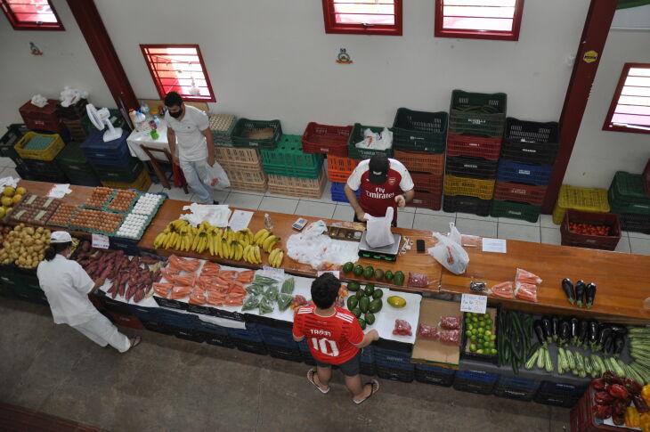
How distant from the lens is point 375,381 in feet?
17.5

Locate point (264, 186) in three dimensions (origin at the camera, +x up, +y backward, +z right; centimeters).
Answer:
(51, -794, -103)

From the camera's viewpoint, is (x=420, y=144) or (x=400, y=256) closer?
(x=400, y=256)

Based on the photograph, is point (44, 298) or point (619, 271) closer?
point (619, 271)

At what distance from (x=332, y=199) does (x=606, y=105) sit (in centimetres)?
405

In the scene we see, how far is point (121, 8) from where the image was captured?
6875mm

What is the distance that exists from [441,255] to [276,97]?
384 cm

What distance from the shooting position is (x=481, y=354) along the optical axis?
4.57 metres

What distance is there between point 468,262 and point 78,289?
4.36 metres

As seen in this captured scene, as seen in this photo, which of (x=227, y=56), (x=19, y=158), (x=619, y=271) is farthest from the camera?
(x=19, y=158)

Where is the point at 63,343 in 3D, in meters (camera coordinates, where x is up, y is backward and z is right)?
(-1.73, -6.27, -3.55)

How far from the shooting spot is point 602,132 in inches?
241

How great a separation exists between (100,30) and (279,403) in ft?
20.0

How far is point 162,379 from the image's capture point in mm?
5738

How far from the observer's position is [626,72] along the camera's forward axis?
5520 mm

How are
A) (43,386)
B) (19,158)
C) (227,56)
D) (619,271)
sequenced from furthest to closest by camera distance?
(19,158), (227,56), (43,386), (619,271)

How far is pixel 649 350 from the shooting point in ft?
14.4

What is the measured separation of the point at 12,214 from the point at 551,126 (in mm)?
7551

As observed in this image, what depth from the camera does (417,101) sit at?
662 centimetres

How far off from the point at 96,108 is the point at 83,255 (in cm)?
347

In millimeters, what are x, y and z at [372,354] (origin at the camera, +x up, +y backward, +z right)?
(-1515, -5039, 520)

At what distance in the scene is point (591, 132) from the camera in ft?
20.2

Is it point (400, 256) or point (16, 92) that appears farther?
point (16, 92)
